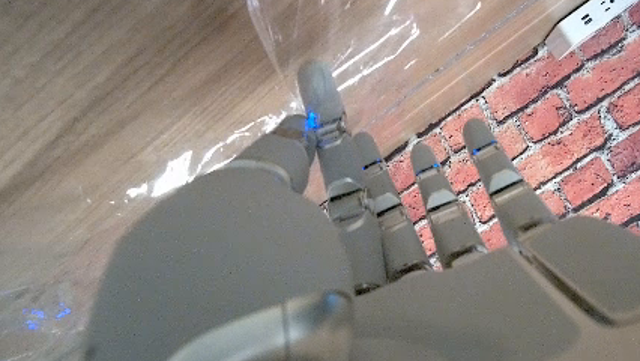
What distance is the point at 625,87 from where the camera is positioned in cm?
54.7

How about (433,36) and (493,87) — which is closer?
(433,36)

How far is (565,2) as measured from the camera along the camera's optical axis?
0.453 metres

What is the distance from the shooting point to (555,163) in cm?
58.4

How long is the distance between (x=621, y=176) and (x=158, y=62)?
29.23 inches

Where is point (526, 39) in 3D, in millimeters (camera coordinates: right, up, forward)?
(344, 215, 515)

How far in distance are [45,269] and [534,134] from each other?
71.0 centimetres

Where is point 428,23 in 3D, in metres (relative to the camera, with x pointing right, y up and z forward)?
(0.095, 0.124, 0.281)

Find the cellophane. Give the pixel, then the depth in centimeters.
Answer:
(338, 8), 20.2 centimeters

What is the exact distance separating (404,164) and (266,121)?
1.498ft

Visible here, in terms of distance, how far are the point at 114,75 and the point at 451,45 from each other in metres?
0.315

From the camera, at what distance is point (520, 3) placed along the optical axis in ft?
1.170

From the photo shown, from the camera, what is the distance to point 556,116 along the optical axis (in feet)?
1.920

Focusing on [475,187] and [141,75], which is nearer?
[141,75]

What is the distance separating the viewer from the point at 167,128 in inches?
8.58

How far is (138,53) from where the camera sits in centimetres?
16.1

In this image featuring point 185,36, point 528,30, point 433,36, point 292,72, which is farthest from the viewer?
point 528,30

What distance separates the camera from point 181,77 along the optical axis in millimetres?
187
